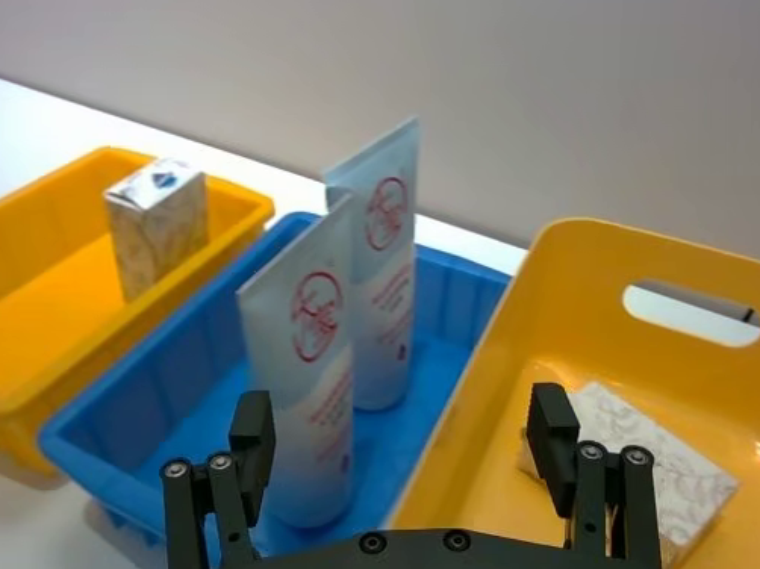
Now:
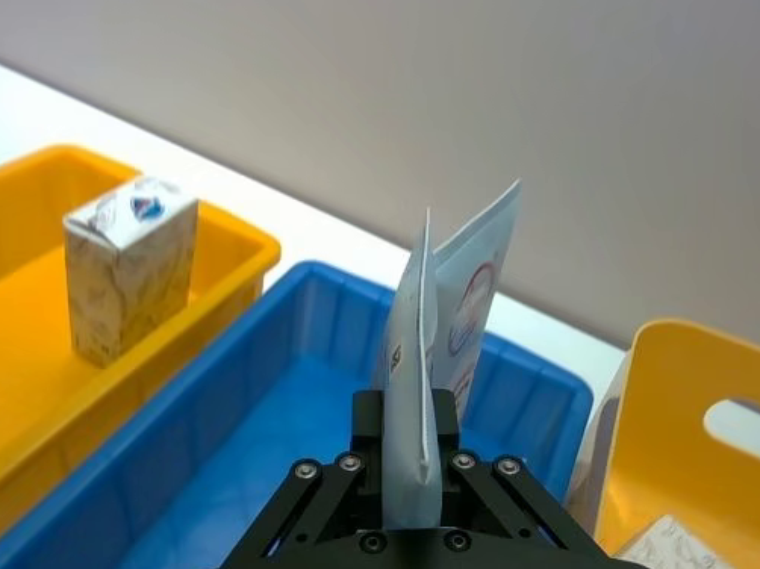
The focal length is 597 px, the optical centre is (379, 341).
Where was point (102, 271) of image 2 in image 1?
[135, 229]
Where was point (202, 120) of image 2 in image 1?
[215, 117]
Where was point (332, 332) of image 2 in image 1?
hidden
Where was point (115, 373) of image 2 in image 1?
[148, 298]
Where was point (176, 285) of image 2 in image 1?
[196, 240]
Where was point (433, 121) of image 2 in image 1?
[395, 89]
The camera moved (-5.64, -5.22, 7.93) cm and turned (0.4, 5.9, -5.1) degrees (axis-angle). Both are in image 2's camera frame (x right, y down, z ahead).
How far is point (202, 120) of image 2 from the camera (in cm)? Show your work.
In image 1: (215, 117)
Lens distortion: small
With the camera's turn undone = (215, 117) rotated by (-0.4, -5.9, 5.1) degrees = (169, 98)
Parallax in x = 169 - 202 = -33 px
Pixels from centre = 169 - 379 = -210 px
Depth = (focal length * move right - pixels from centre * move ahead) / parallax = (597 * (-5.64) - (-210) * 7.93) / (-33) = (-3367.08 - (-1665.3)) / (-33) = -1701.78 / (-33) = 51.6 cm
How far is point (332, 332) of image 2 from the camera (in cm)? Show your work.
In image 1: hidden, so can't triangulate
Depth by eye: about 37.7 cm
